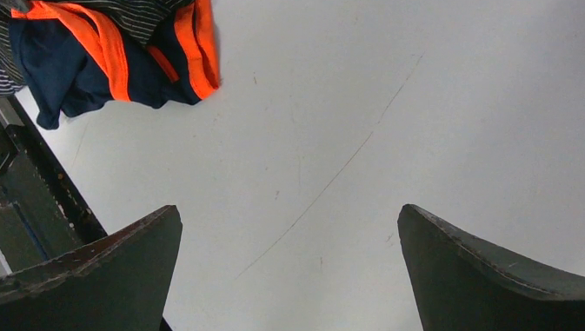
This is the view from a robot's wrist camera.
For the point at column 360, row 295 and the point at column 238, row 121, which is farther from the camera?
point at column 238, row 121
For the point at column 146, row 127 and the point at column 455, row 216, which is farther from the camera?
point at column 146, row 127
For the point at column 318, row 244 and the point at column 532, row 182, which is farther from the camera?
point at column 318, row 244
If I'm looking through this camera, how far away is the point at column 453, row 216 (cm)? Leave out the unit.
29.1
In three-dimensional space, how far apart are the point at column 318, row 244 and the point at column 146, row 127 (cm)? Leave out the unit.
22.7
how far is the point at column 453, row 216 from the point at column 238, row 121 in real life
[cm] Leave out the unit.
21.0
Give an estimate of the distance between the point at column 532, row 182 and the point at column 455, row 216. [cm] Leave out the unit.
5.9
